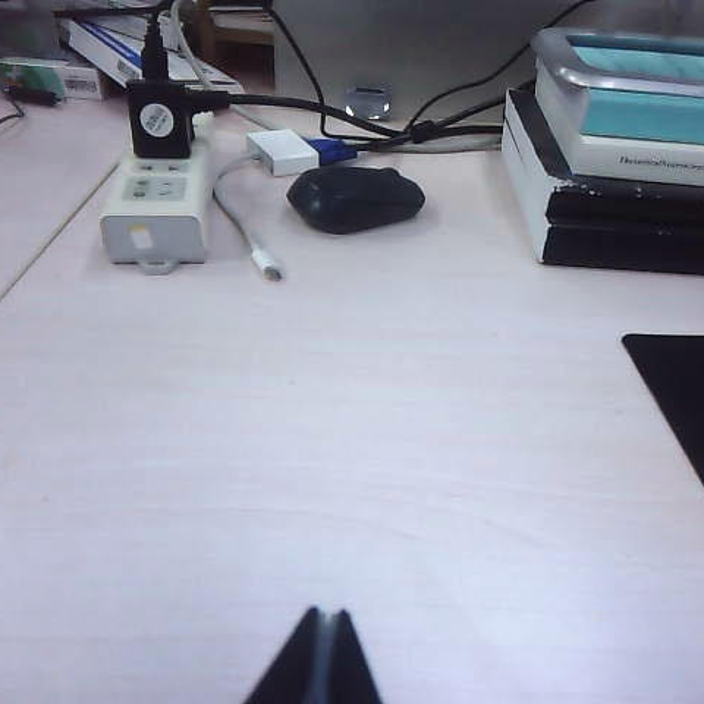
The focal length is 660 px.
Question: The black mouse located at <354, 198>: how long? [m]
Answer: 0.096 metres

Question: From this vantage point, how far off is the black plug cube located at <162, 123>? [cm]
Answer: 42.8 centimetres

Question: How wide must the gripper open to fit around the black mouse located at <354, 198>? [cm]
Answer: 4.5 centimetres

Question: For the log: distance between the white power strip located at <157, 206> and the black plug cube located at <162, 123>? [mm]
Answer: 77 millimetres

